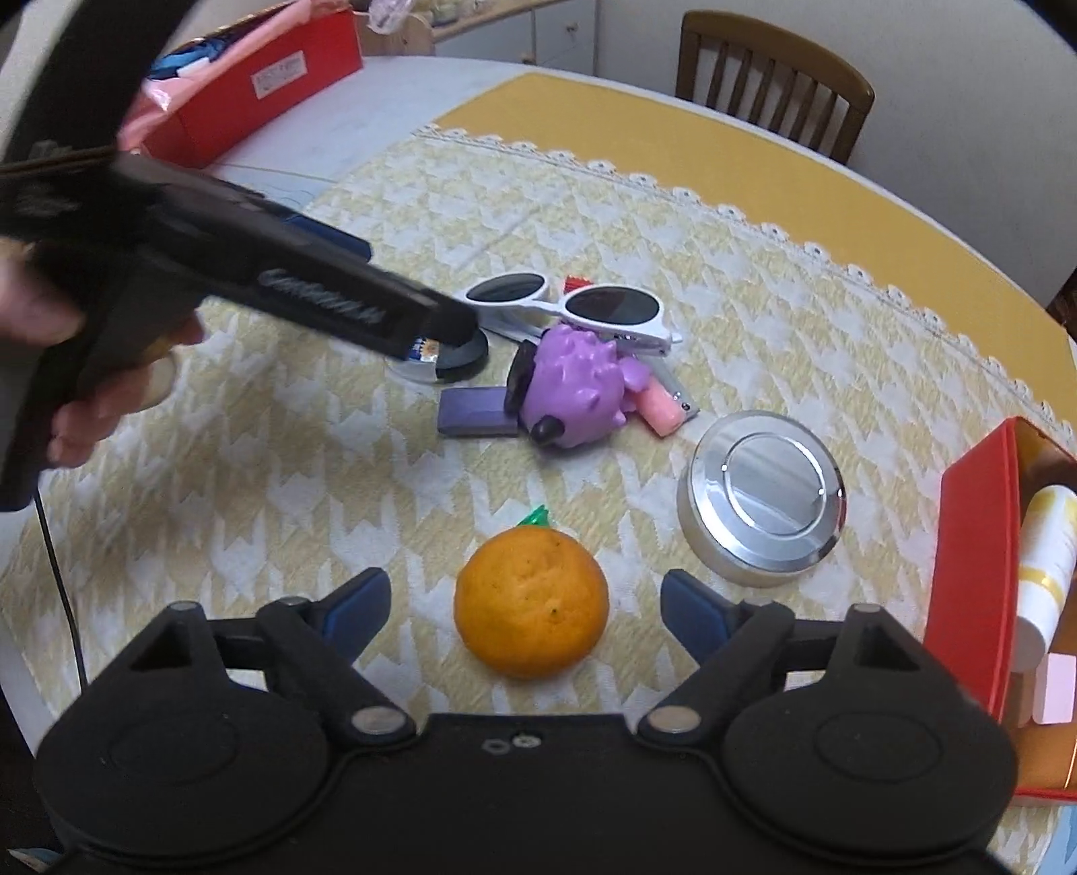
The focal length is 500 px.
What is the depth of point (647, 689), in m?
0.176
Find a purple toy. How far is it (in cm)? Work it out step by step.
Location: (573, 402)
Edges: (541, 445), (599, 340)
Apparent size = sqrt((599 - 541)^2 + (445 - 340)^2) = 120 px
Actual size ≈ 4.9 cm
Depth = focal length * actual size / apparent size = 500 * 4.9 / 120 = 20.4 cm
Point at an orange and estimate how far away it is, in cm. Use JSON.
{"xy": [532, 596], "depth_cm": 14.7}
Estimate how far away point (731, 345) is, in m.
0.251
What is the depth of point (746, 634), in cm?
8.2
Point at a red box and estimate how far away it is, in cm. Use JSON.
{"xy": [320, 52], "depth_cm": 42.4}
